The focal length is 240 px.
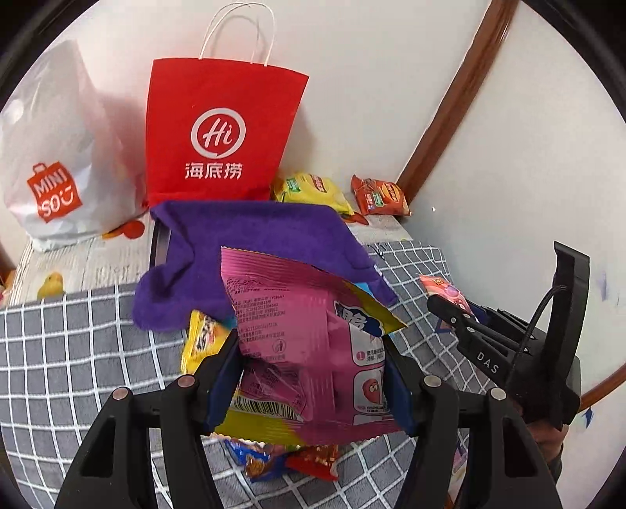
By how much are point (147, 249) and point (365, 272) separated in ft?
1.151

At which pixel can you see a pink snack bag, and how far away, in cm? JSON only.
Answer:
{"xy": [309, 333], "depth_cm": 8.8}

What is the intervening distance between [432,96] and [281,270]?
0.701 metres

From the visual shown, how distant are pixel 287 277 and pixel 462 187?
674 mm

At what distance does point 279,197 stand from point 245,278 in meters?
0.384

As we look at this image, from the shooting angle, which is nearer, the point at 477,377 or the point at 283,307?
the point at 283,307

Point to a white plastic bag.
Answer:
(51, 157)

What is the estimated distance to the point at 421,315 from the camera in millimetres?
401

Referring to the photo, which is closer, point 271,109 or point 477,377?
point 271,109

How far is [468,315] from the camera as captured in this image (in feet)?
0.575

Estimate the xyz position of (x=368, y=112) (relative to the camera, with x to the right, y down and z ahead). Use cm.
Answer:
(14.6, -38.4, 47.1)

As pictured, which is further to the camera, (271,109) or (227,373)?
(271,109)

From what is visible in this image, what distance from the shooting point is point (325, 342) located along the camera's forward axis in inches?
3.43

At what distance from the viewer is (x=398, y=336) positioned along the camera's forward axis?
1.163 ft

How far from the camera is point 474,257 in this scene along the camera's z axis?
1.803 feet

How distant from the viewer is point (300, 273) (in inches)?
3.96

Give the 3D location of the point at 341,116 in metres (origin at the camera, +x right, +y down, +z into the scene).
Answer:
(0.076, -0.356, 0.462)

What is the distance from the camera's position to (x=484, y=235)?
514 mm

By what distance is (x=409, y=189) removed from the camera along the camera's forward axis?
69.1cm
